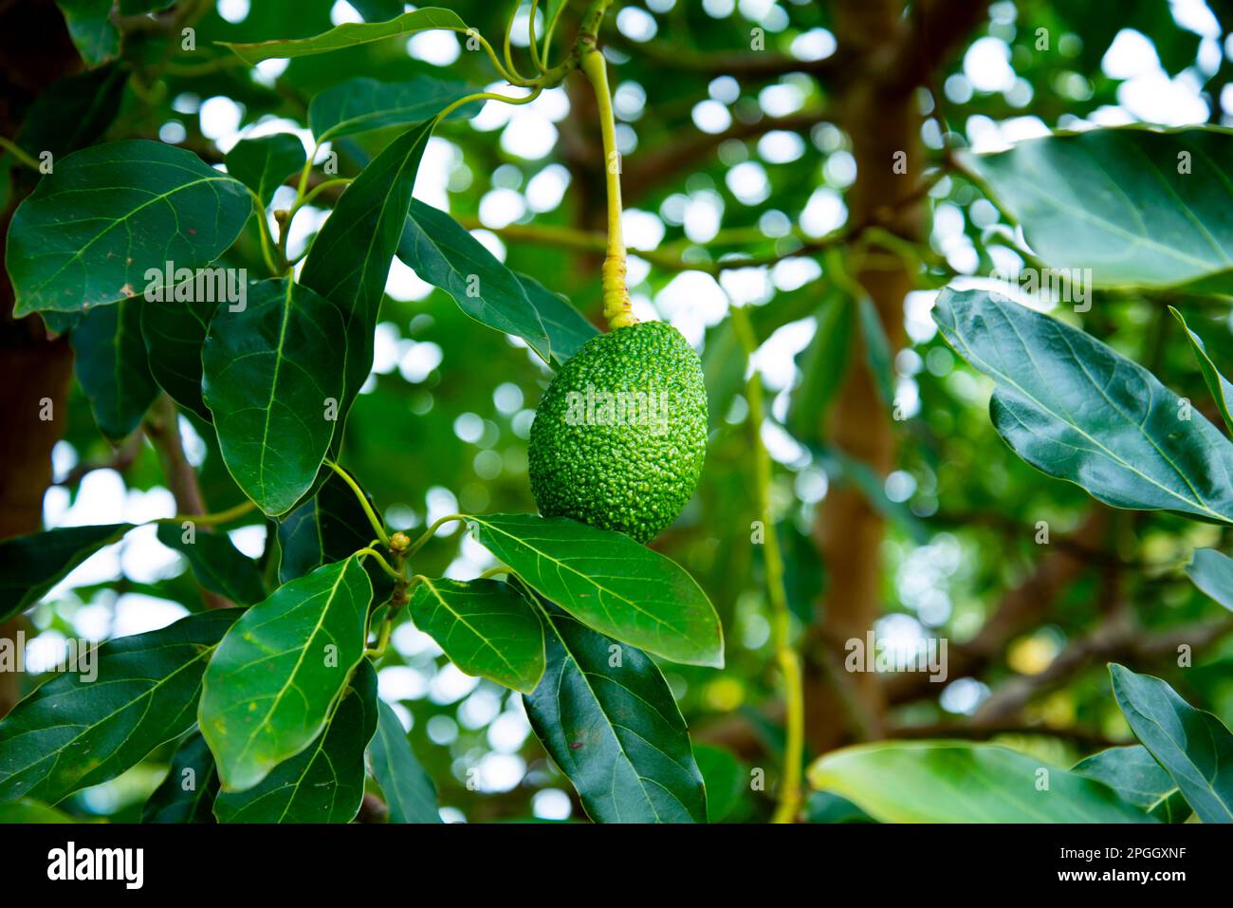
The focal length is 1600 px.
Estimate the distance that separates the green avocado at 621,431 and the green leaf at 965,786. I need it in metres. 0.203 m
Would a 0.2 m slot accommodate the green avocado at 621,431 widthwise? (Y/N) Y
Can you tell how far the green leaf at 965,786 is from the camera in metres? 0.649 m
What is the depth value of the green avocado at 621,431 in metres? 0.686 m
